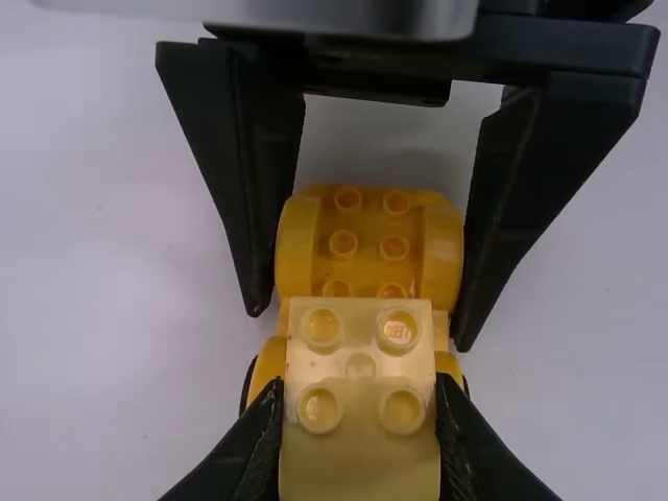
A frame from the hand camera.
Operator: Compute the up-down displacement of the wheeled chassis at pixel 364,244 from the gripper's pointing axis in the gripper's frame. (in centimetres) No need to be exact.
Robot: up: 2
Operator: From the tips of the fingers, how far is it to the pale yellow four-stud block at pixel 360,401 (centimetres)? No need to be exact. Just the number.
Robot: 1
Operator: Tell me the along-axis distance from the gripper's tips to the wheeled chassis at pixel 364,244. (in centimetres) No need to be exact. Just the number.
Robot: 4
